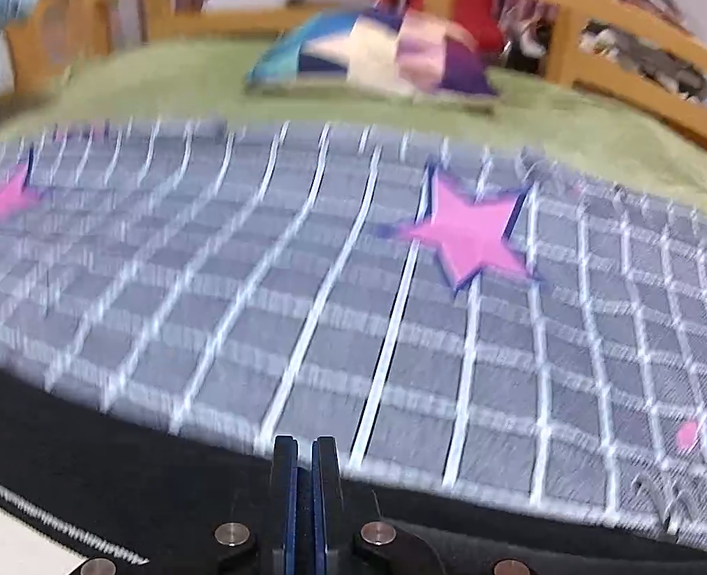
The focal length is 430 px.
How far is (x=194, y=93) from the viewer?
57.4cm

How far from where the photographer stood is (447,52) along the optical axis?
55.3cm

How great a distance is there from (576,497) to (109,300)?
26.8 cm

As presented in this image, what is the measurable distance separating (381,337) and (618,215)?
0.802 ft

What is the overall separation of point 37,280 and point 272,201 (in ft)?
0.59

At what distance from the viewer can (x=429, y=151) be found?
1.297 feet

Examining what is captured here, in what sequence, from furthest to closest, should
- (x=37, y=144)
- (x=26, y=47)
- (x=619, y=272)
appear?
1. (x=26, y=47)
2. (x=37, y=144)
3. (x=619, y=272)

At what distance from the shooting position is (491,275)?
0.27m

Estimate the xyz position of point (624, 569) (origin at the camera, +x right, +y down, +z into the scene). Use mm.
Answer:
(109, 101, 115)

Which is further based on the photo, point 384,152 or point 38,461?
point 384,152

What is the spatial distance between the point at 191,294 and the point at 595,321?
24.8 cm

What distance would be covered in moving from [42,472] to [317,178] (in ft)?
0.89

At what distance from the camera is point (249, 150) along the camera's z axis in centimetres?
34.5

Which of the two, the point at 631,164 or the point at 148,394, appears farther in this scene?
the point at 631,164

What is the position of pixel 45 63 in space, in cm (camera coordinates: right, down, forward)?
(-70.4, -57.1, 73.9)

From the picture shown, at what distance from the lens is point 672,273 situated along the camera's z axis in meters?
0.27

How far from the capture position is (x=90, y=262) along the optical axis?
252 mm

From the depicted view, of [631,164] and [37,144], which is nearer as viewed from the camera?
[37,144]

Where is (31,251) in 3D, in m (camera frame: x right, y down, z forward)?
(-0.242, -0.036, 0.263)

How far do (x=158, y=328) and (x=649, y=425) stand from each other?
275 millimetres

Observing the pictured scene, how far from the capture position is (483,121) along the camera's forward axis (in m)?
0.52

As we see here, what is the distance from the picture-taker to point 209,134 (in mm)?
367

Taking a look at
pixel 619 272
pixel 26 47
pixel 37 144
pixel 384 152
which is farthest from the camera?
pixel 26 47
